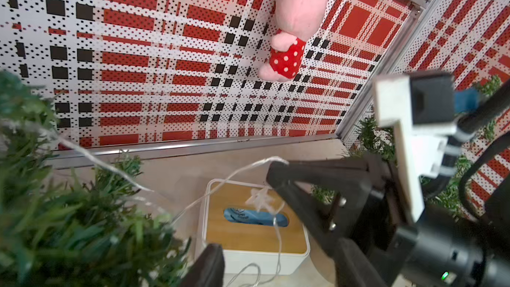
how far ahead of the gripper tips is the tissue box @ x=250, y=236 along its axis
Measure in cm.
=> about 20.8 centimeters
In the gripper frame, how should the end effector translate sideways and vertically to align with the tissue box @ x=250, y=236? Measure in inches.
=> 1.7 inches to the left, 9.9 inches down
